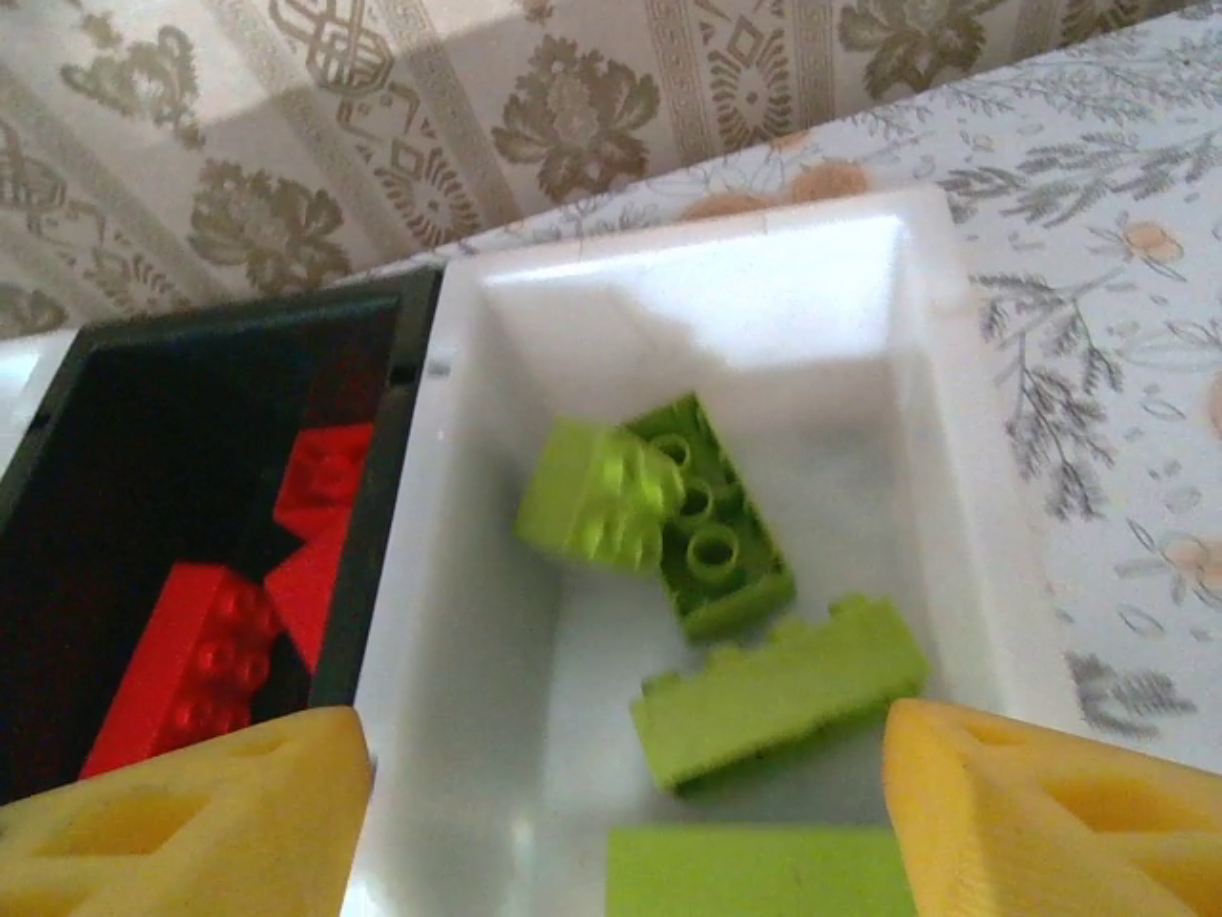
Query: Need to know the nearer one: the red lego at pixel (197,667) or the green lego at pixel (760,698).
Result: The green lego is the nearer one.
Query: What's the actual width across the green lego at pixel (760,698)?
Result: Probably around 0.021 m.
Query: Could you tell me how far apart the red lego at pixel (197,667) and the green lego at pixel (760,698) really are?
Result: Looks like 0.158 m.
